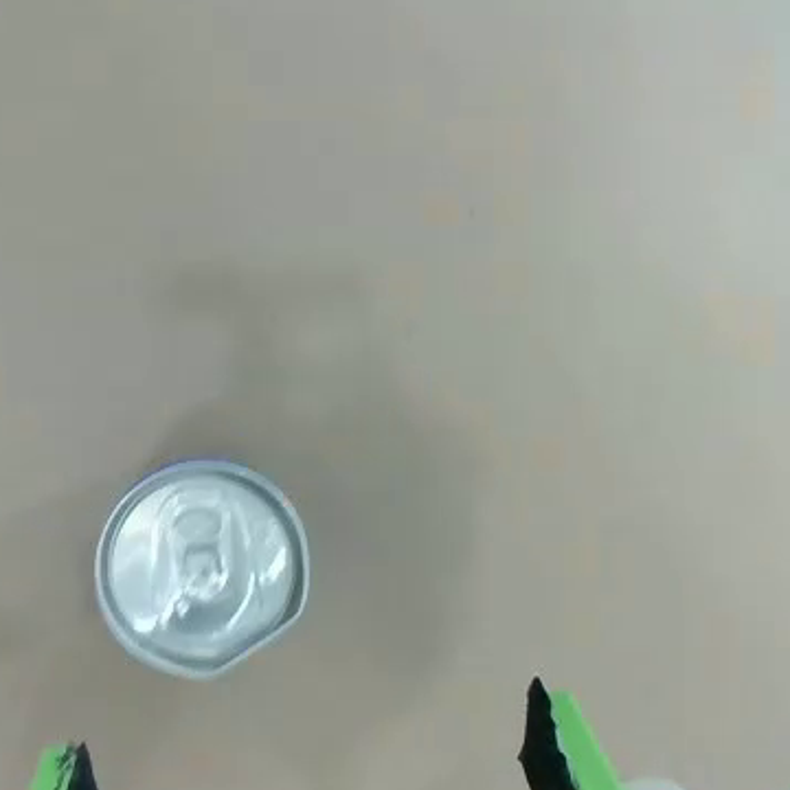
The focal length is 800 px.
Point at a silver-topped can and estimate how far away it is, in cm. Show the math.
Position in the image: (202, 547)
Edges: (108, 625), (290, 504)
Span in pixels = √((290 − 108)² + (625 − 504)²) = 219 px
Real span ≈ 5.3 cm
Depth = focal length × real span ÷ span in pixels = 800 × 5.3 ÷ 219 = 19.4 cm
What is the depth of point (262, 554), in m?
0.191
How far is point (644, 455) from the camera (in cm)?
34.4
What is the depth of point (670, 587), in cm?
35.0
